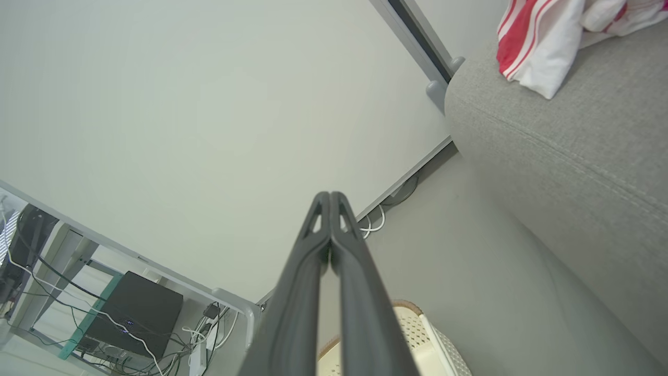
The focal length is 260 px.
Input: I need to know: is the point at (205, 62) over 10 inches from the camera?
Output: Yes
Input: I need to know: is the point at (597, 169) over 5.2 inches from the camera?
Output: Yes
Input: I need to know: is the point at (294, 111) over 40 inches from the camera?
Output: No
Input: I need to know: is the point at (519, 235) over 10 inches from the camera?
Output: Yes
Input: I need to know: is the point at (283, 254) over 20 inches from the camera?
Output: Yes
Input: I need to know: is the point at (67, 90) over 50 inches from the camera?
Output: No
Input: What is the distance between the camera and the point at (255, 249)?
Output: I'd say 33.0 inches.
